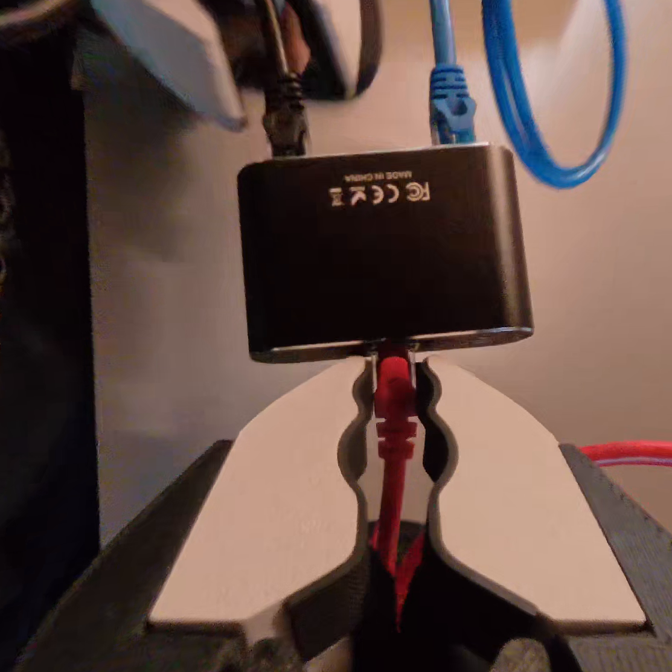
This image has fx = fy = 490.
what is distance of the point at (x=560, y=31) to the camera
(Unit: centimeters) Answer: That's 39.7 centimeters.
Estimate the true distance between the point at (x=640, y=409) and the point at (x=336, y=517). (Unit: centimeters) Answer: It comes to 28.9 centimeters.
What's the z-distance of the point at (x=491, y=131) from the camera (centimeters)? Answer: About 32.7 centimeters from the camera.
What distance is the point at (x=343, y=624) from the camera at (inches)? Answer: The depth is 2.7 inches.
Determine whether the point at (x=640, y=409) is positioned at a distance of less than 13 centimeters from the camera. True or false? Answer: False
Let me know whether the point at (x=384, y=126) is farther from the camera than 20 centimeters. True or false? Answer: True
